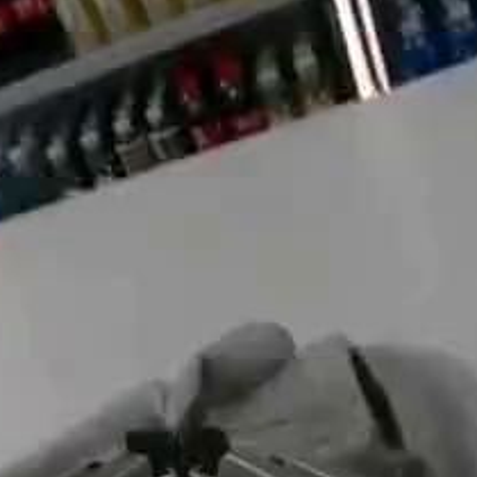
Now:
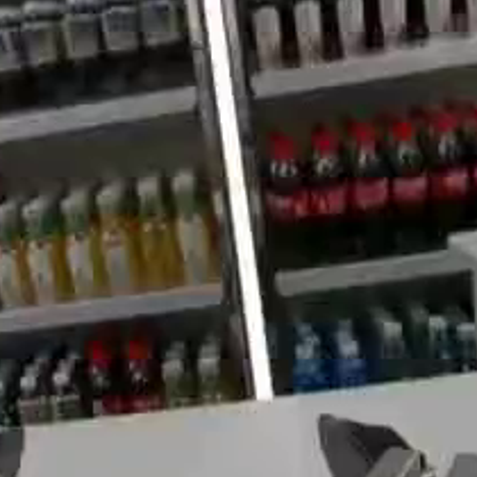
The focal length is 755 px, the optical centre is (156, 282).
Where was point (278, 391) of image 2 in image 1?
[389, 76]
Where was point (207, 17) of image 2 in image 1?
out of view
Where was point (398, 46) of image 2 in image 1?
out of view
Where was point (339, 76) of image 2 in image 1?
out of view
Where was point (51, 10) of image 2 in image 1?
out of view
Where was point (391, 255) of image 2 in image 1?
out of view
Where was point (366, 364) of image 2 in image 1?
out of view
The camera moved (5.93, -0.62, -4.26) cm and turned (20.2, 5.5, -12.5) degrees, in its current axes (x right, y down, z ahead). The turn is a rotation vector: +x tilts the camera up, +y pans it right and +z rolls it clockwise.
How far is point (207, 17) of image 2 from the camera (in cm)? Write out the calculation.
Match in image 1: out of view, so can't triangulate
Estimated depth ≈ 117.6 cm
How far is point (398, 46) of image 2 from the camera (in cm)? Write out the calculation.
Match in image 1: out of view, so can't triangulate
Estimated depth ≈ 132.3 cm
